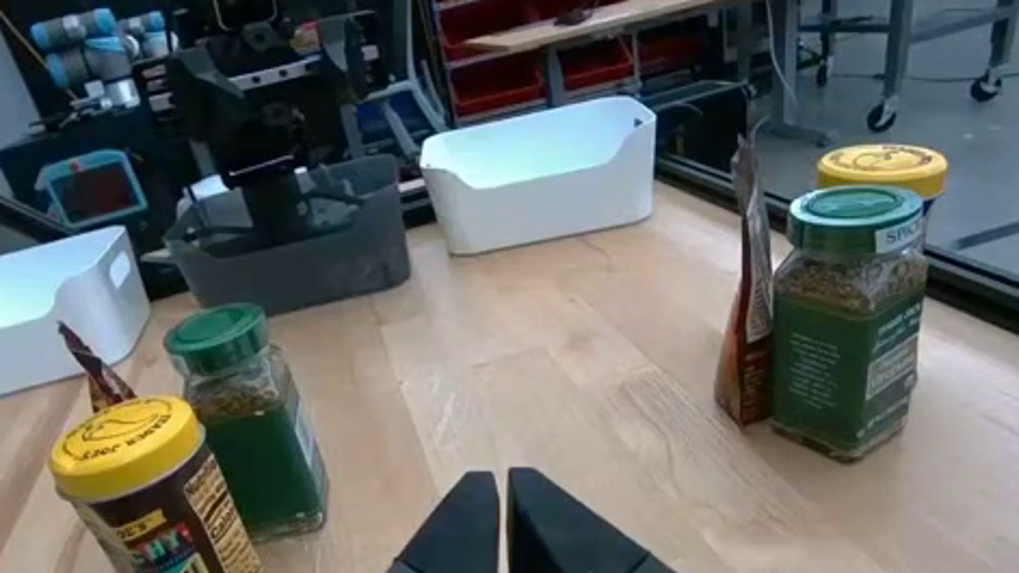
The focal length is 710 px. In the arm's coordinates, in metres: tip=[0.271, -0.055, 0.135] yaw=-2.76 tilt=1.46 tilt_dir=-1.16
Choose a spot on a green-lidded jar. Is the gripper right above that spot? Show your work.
Green-lidded jar: at (851, 275)
Spot straight below the gripper: below the image
Offset right in the image ≈ 0.139 m
Offset up in the image ≈ 0.163 m
Image right, in the arm's axes = (cos(yaw), sin(yaw)) = (cos(-2.76), sin(-2.76)) = (-0.928, -0.372)
Image up, in the arm's axes = (-sin(yaw), cos(yaw)) = (0.372, -0.928)
Move = offset right × image right + offset up × image up = 0.139 × (-0.928, -0.372) + 0.163 × (0.372, -0.928) = (-0.068, -0.203) m
New position = tip + move = (0.271, -0.055) + (-0.068, -0.203) = (0.203, -0.258) m
Distance to move = √((-0.068)² + (-0.203)²) = 0.214 m
Lined up (within 0.02 m)? 0.214 ≥ 0.02, so no
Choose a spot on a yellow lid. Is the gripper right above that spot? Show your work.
Yellow lid: at (135, 440)
Spot straight below the gripper: below the image
Offset right in the image ≈ -0.117 m
Offset up in the image ≈ 0.105 m
Image right, in the arm's axes = (cos(yaw), sin(yaw)) = (cos(-2.76), sin(-2.76)) = (-0.928, -0.372)
Image up, in the arm's axes = (-sin(yaw), cos(yaw)) = (0.372, -0.928)
Move = offset right × image right + offset up × image up = -0.117 × (-0.928, -0.372) + 0.105 × (0.372, -0.928) = (0.148, -0.054) m
New position = tip + move = (0.271, -0.055) + (0.148, -0.054) = (0.419, -0.109) m
Distance to move = √(0.148² + (-0.054)²) = 0.158 m
Lined up (within 0.02 m)? 0.158 ≥ 0.02, so no
